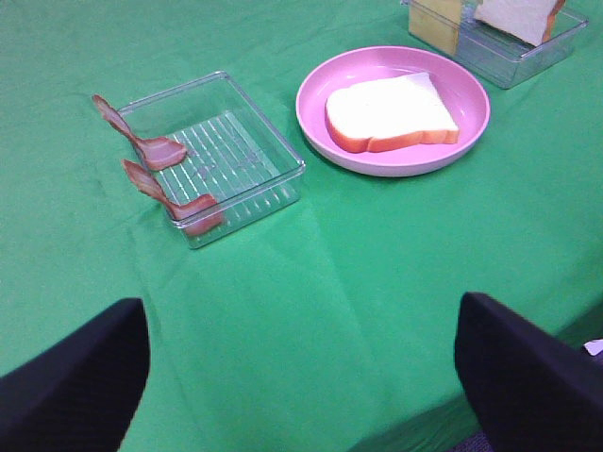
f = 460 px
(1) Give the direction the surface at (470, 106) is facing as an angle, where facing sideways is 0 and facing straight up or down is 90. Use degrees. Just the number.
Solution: 46
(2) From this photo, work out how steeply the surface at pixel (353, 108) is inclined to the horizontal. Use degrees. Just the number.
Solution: 3
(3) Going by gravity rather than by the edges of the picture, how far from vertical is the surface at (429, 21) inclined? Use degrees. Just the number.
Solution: 3
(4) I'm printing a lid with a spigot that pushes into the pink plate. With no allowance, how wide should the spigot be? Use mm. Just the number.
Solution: 192
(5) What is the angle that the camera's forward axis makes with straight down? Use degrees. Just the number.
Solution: 38
